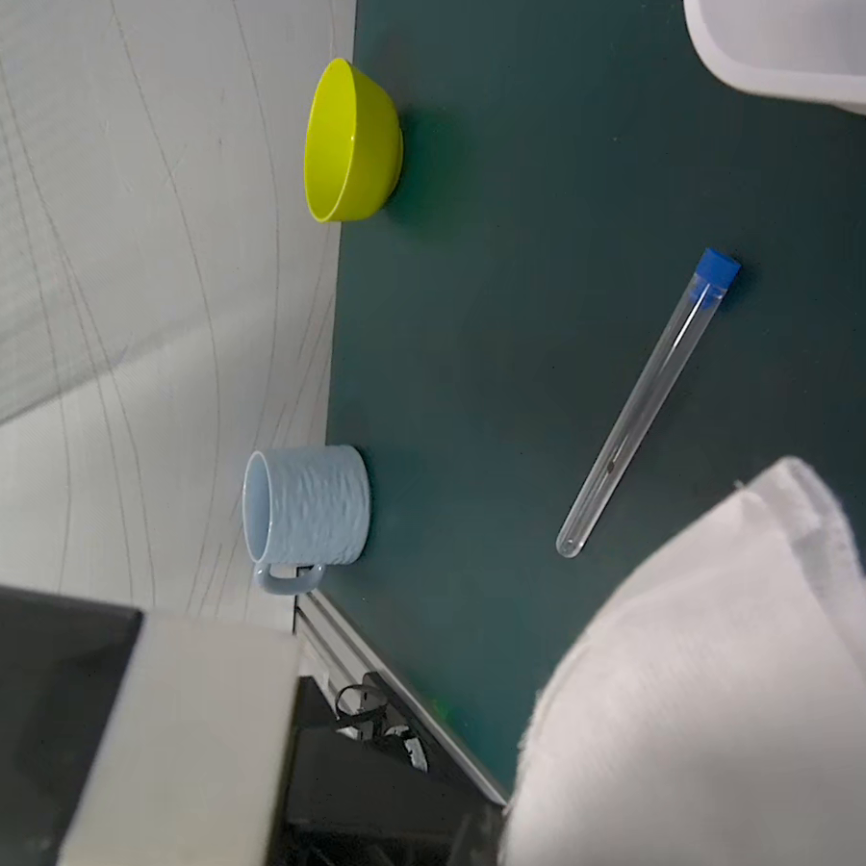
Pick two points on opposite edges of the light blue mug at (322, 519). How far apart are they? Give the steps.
Actual size ≈ 11.3 cm
Opposite edges: (242, 525), (371, 516)
Size in pixels = √((371 − 242)² + (525 − 516)²) = 129 px
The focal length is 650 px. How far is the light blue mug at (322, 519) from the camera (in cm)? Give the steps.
Depth = focal length × actual size ÷ size in pixels = 650 × 11.3 ÷ 129 = 56.9 cm
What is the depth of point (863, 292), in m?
0.229
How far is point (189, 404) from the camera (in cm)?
60.7
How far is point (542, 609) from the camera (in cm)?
37.2
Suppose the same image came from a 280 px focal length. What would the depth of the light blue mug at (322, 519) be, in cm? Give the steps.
Depth = focal length × actual size ÷ size in pixels = 280 × 11.3 ÷ 129 = 24.5 cm
